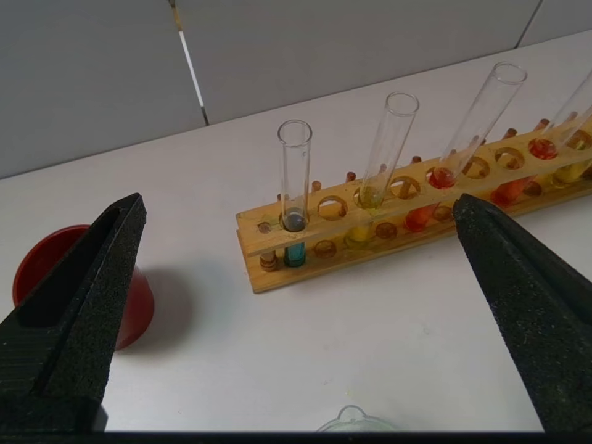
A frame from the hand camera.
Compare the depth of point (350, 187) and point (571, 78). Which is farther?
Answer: point (571, 78)
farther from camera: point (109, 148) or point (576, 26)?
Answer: point (576, 26)
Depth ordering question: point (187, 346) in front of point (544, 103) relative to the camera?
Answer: yep
